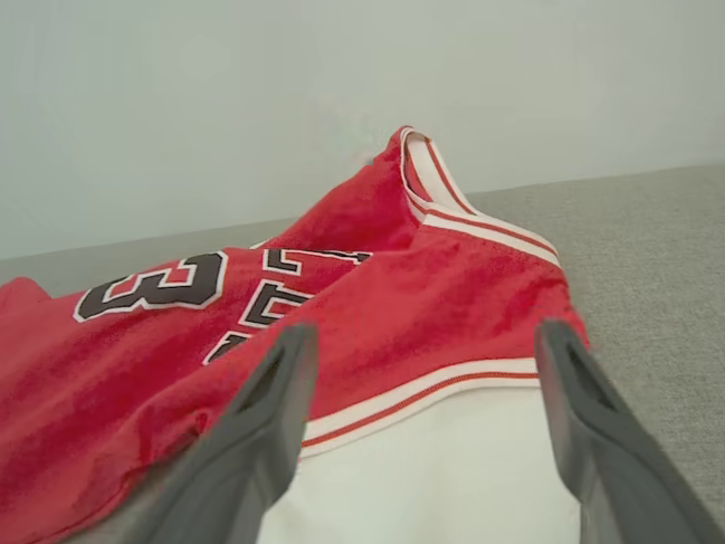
The extra depth of the spot at pixel (260, 77) over the spot at pixel (622, 86) is 9 cm.
The depth of the spot at pixel (601, 212) is 37 cm.
Of the spot at pixel (583, 83) and the spot at pixel (525, 446), nearest the camera position is the spot at pixel (525, 446).
The camera is separated from the spot at pixel (61, 89) by 70 cm.
distance from the spot at pixel (601, 212) to the spot at pixel (260, 77) is roughly 42 cm
The vector from the spot at pixel (61, 89) to the spot at pixel (644, 223) has a length of 66 cm.
The distance from the camera to the spot at pixel (644, 223) is 34 cm.
Measured point to point, the spot at pixel (525, 446) and the spot at pixel (622, 86) are 49 cm apart.
